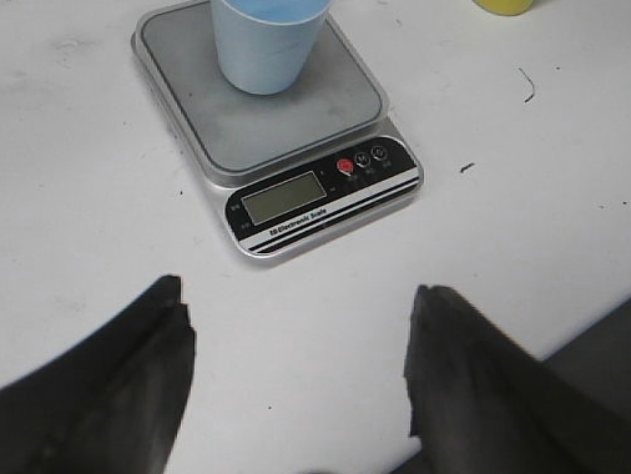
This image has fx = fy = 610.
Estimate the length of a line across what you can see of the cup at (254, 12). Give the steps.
Real size: about 6.8 cm
Edge pixels: (212, 12), (327, 12)
Apparent size = 327 - 212 = 115 px
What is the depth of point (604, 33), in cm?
57.2
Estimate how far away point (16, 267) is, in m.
0.370
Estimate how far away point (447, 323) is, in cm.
10.4
